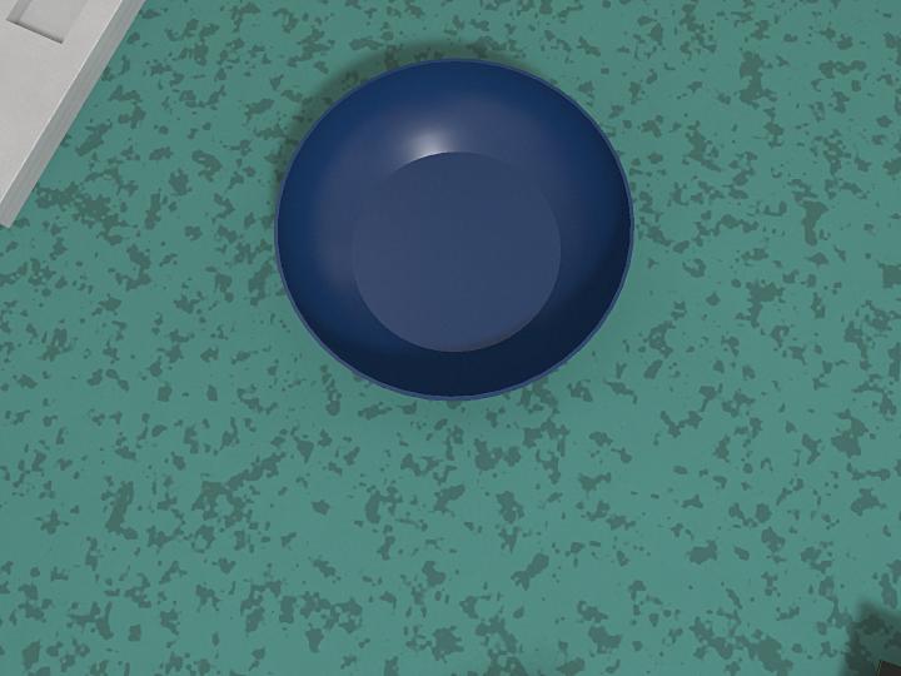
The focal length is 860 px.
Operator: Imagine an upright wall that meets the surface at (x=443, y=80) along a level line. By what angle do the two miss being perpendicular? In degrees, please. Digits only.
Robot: 68
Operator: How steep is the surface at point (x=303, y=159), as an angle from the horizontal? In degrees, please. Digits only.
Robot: 77
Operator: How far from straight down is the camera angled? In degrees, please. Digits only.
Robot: 13
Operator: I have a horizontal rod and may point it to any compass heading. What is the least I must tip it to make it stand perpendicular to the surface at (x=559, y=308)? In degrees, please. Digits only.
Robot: 51
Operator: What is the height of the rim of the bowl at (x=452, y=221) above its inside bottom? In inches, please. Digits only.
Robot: 1.2
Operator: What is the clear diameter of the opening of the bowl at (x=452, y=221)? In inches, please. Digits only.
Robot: 4.8
